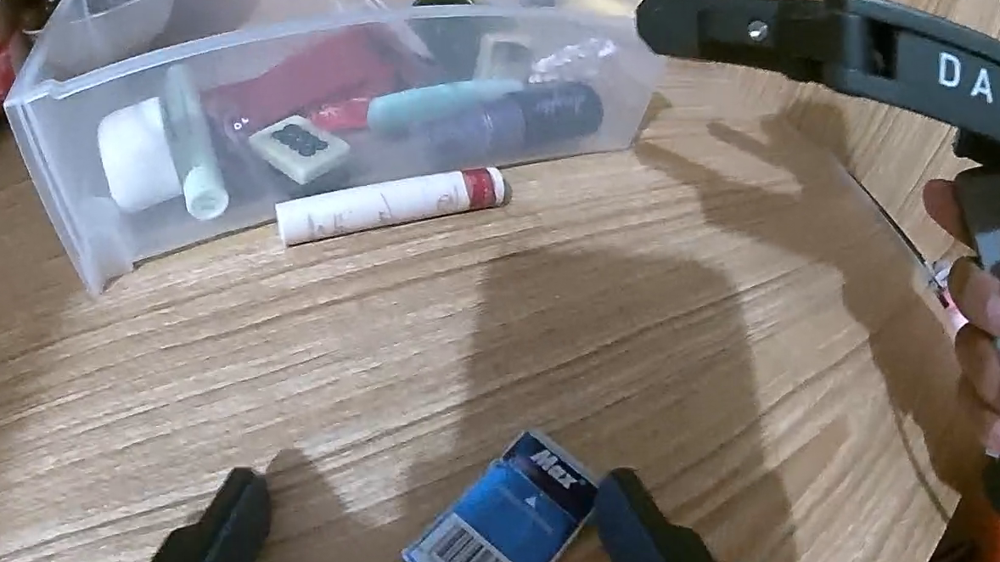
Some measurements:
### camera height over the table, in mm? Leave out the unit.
125

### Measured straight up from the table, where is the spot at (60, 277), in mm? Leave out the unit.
0

